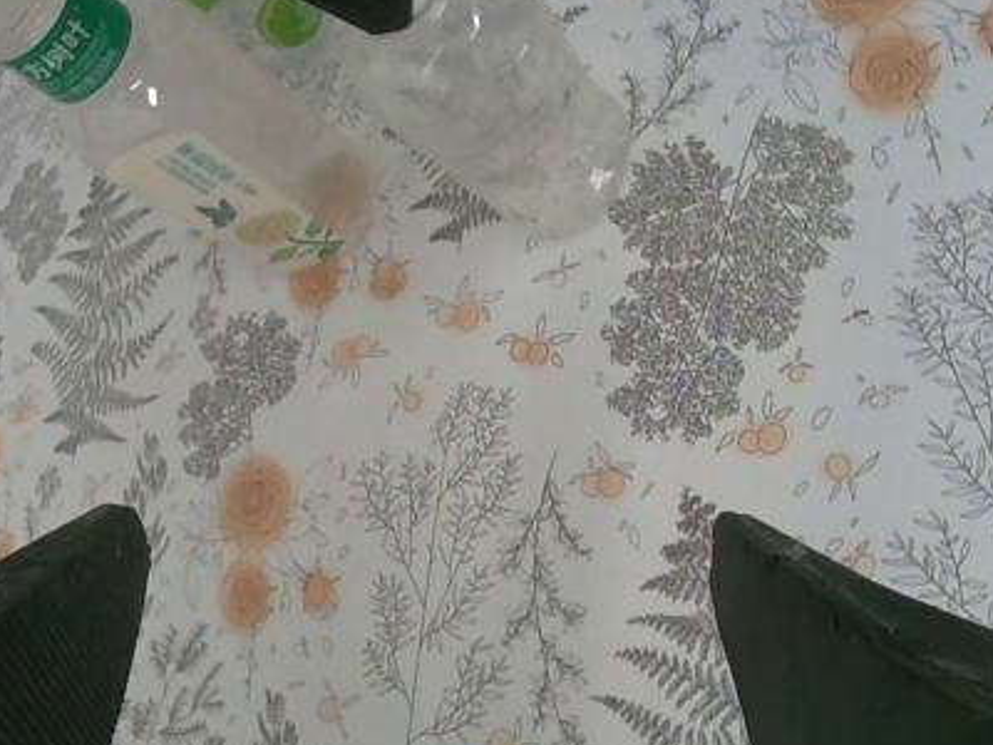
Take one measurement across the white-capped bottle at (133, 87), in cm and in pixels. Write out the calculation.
Real size ≈ 6.5 cm
Edge pixels: (80, 152), (194, 14)
Size in pixels = √((194 − 80)² + (152 − 14)²) = 179 px
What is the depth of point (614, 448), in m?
0.369
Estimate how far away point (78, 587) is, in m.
0.120
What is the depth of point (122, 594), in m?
0.136
